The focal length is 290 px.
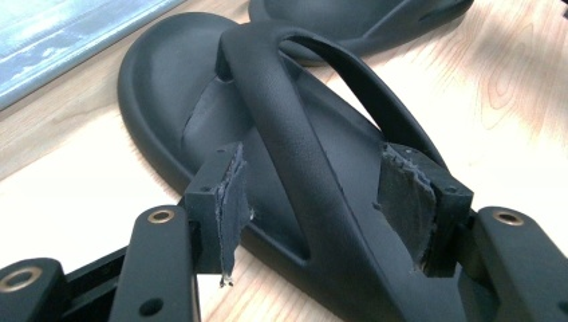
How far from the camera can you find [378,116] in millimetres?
174

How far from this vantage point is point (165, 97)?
17.1 centimetres

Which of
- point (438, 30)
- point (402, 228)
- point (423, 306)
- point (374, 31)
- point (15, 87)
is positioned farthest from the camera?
point (438, 30)

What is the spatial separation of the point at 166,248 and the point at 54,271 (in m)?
0.02

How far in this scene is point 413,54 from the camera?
10.43 inches

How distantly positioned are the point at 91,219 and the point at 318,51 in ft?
0.49

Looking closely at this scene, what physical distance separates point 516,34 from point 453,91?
0.15m

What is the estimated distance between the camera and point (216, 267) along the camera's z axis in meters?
0.08

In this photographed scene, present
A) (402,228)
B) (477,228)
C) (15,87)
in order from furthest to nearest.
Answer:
(15,87) > (402,228) > (477,228)

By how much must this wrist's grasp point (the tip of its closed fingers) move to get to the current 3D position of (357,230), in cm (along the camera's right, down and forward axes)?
(2.2, 2.8, 1.6)

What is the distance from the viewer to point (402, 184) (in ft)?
0.31

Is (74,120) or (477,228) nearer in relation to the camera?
(477,228)

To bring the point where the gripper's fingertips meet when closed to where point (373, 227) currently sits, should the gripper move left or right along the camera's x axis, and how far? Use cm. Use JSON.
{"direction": "right", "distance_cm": 3.7}

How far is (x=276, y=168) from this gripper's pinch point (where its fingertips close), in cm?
2.7

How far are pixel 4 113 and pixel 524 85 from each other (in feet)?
1.36

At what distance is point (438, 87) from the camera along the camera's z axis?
9.96 inches

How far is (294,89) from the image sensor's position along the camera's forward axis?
135 mm

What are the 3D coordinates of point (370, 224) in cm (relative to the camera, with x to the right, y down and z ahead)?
(4.5, 3.3, 15.3)

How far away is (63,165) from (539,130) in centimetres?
36.5

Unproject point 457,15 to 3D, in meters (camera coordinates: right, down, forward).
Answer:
(0.174, -0.146, 0.290)

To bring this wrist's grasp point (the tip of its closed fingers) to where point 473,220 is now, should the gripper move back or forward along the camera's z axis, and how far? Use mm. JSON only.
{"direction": "back", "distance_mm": 38}

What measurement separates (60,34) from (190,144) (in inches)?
4.64

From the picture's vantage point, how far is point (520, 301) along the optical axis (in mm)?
49

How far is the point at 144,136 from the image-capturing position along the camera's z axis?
156 millimetres

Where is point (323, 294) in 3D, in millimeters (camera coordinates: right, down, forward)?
(19, 63, 137)

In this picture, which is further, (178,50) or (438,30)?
(438,30)
